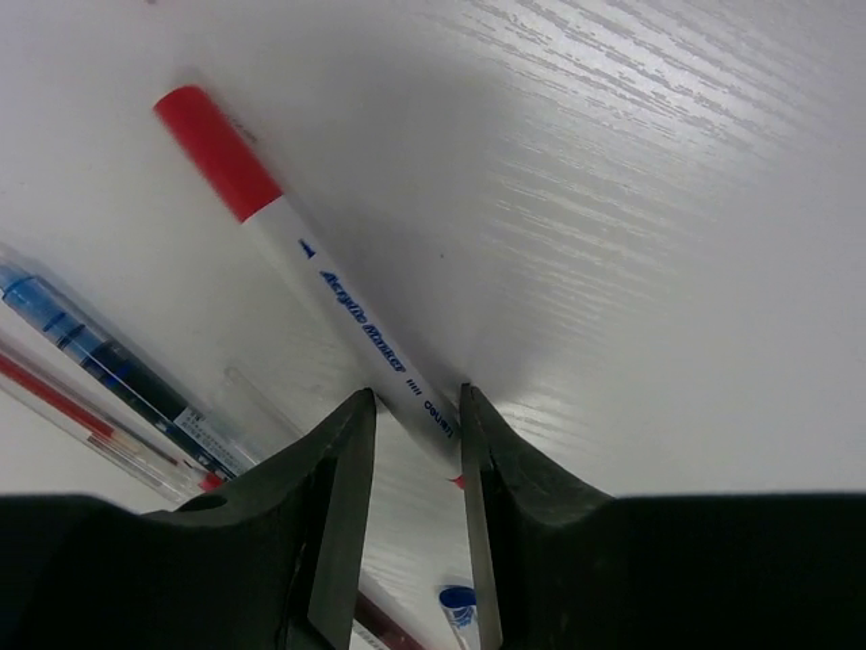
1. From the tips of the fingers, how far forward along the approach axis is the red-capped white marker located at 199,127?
3.1 cm.
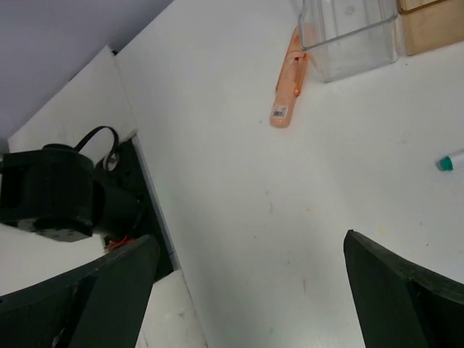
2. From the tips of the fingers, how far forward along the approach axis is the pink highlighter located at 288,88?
22.7 cm.
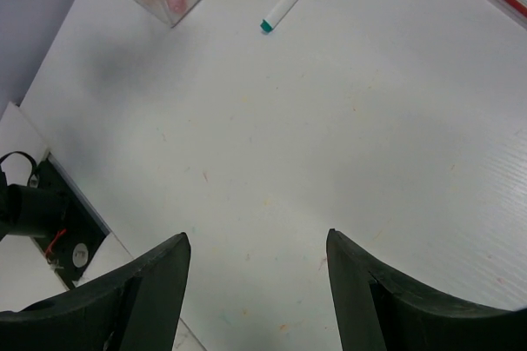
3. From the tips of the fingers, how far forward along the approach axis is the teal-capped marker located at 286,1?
28.0 cm.
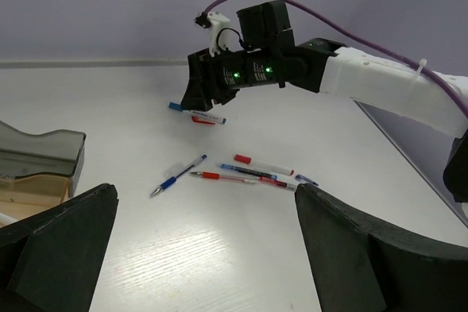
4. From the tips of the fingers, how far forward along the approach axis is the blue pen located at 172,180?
21.1 cm.
